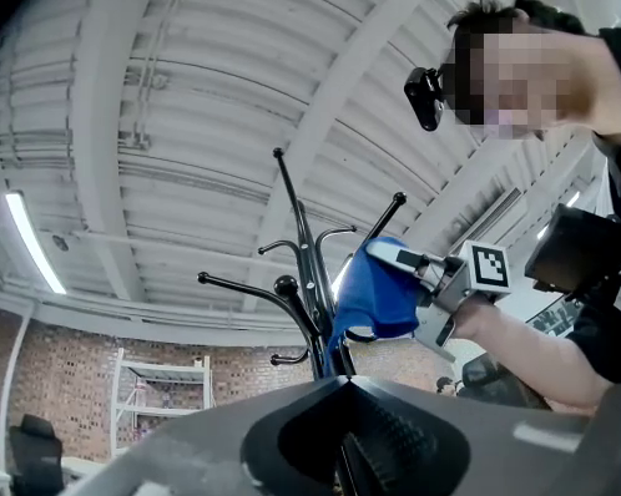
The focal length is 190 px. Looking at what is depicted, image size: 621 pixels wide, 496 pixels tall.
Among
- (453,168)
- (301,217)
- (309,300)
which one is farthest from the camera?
(453,168)

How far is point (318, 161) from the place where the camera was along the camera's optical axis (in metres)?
1.585

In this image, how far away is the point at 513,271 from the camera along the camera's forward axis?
7.982ft

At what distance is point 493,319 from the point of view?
0.150m

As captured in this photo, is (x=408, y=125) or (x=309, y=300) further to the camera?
(x=408, y=125)

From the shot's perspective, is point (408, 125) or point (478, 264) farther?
point (408, 125)

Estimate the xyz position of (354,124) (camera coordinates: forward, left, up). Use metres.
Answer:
(1.398, -0.314, 1.005)

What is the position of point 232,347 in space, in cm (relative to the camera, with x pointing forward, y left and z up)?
(232.2, 111.0, -130.0)

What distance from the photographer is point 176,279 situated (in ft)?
7.109

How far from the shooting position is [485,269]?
0.530 ft

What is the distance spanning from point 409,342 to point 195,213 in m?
4.635

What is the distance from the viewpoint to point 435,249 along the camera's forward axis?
8.169 ft

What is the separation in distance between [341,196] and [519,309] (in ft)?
12.905

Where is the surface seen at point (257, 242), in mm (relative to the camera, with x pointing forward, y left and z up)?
(2040, 563, 66)

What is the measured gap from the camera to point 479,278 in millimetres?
158

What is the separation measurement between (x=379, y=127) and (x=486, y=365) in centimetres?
191.4

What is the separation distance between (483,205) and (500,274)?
2.865 meters

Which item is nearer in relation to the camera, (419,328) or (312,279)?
(419,328)

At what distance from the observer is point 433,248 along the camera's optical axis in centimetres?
247.3

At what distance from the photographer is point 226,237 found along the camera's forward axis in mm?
1935

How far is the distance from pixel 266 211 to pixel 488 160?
7.535 feet

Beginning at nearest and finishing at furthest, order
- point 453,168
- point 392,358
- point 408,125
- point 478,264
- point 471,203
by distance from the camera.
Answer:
point 478,264 < point 408,125 < point 453,168 < point 471,203 < point 392,358

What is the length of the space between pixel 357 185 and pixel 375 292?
1.722m
